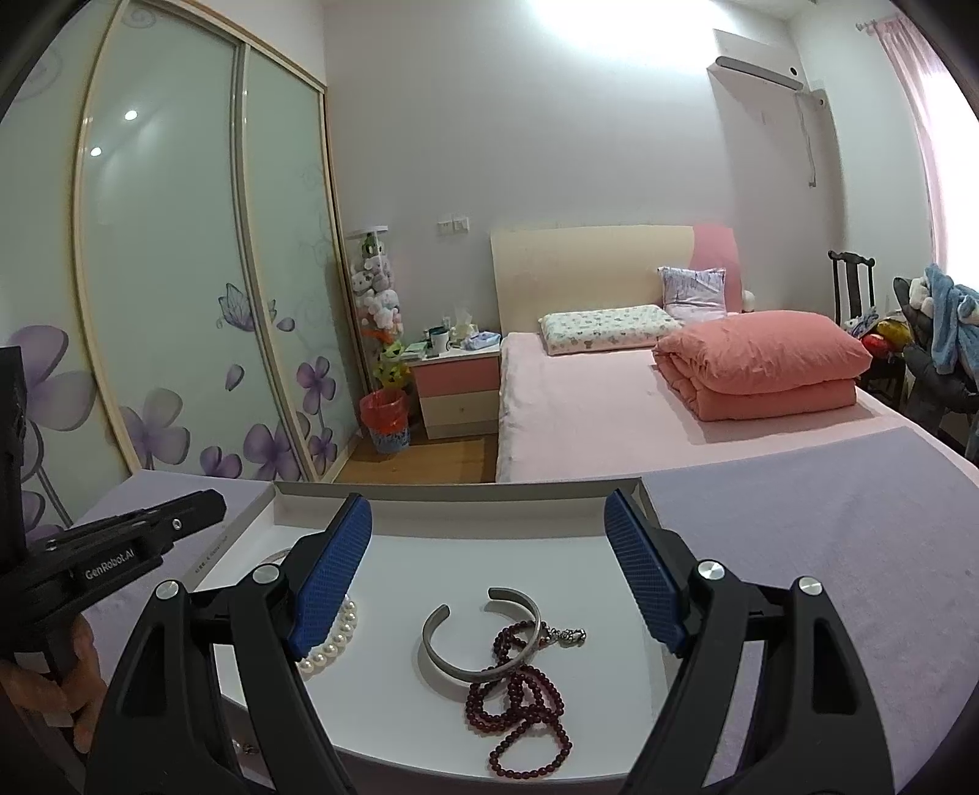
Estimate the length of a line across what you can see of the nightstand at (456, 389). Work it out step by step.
True size ≈ 46.1 cm
Opposite edges: (452, 348), (461, 435)
Size in pixels = √((461 − 452)² + (435 − 348)²) = 87 px
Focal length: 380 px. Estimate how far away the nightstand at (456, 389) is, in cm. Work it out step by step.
Depth = focal length × true size / size in pixels = 380 × 46.1 / 87 = 201.4 cm
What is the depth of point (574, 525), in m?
0.262
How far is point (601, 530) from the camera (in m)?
0.253
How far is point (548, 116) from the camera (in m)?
1.651
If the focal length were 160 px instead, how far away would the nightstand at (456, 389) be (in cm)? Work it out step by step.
Depth = focal length × true size / size in pixels = 160 × 46.1 / 87 = 84.8 cm
